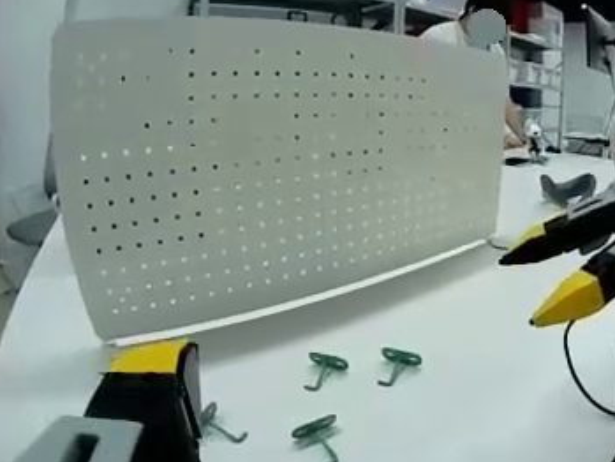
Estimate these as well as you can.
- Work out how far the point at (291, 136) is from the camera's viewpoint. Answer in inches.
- 17.4 in
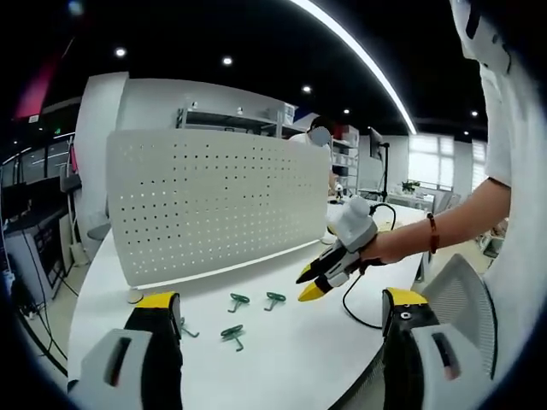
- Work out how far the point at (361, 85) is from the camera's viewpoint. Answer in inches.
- 108.9 in
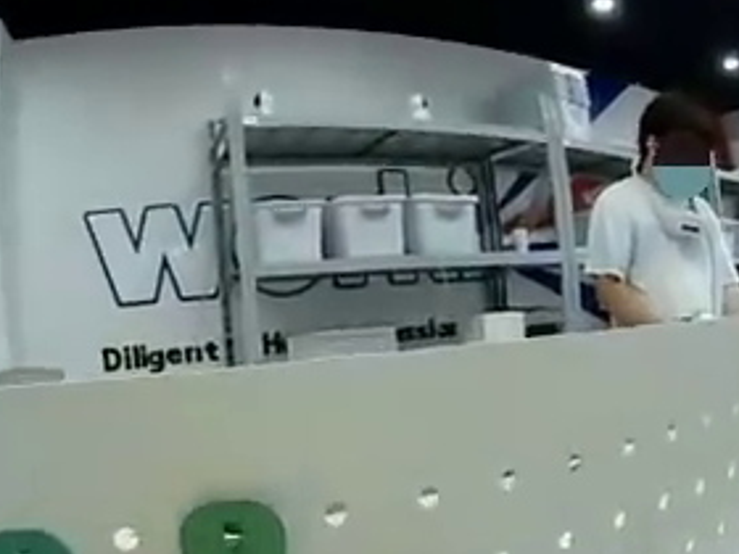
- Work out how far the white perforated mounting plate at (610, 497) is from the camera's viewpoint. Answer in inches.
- 6.5 in
